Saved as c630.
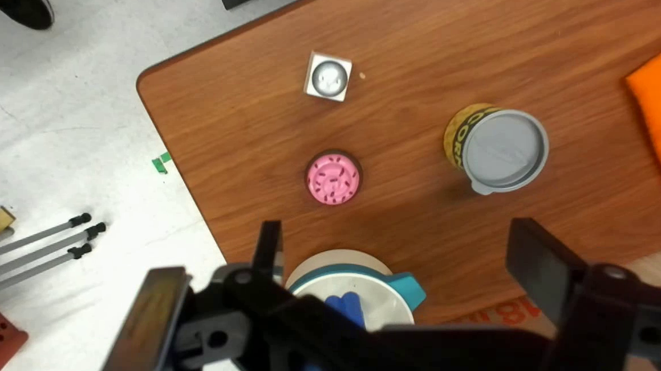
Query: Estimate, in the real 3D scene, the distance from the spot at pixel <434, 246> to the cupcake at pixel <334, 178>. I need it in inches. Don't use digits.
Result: five inches
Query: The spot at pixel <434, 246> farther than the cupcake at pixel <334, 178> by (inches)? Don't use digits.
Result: three inches
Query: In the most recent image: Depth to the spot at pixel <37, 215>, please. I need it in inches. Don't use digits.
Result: forty-six inches
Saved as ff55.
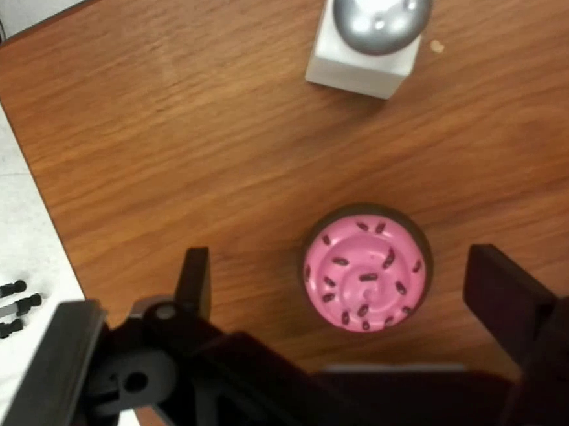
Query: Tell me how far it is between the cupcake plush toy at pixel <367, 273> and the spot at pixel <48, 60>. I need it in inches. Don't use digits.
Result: seven inches
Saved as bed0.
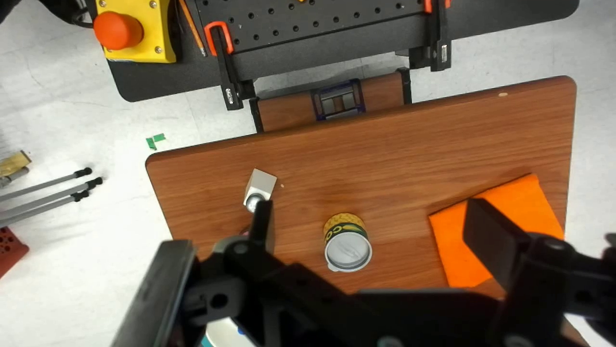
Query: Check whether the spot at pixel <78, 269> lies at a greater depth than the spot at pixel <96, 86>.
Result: yes
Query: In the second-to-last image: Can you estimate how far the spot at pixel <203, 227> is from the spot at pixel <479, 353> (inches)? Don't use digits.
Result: five inches
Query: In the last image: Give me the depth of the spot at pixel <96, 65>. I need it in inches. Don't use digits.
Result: forty-five inches
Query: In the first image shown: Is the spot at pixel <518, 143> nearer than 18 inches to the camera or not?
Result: yes
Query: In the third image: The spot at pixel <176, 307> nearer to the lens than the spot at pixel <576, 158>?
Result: yes
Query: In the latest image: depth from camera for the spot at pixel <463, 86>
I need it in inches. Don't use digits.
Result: forty-four inches
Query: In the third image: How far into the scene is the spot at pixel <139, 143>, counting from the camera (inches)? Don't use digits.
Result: forty-nine inches
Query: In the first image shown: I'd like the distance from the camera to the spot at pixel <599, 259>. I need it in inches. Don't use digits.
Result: sixteen inches
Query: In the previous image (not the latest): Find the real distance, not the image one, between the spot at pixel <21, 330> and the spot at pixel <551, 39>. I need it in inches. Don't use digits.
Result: forty-six inches
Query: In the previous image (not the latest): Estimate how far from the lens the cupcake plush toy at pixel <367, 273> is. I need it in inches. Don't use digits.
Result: six inches
